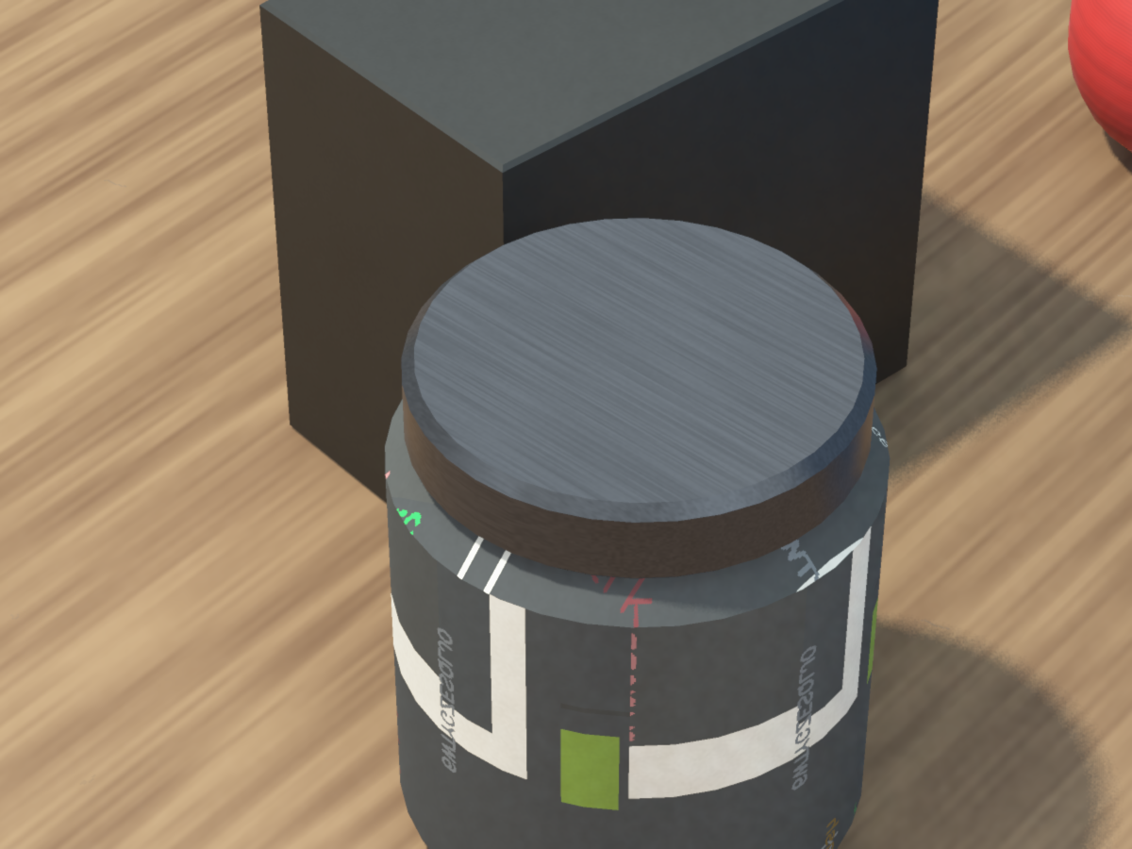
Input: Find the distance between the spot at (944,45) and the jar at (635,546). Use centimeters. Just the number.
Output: 28.8
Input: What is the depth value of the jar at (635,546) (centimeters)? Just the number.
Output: 47.1
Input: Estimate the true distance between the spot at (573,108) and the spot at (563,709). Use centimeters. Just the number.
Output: 10.7
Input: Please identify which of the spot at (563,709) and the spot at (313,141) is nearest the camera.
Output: spot at (563,709)
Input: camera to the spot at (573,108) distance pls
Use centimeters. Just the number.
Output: 54.0
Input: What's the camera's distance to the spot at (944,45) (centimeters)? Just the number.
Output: 72.9
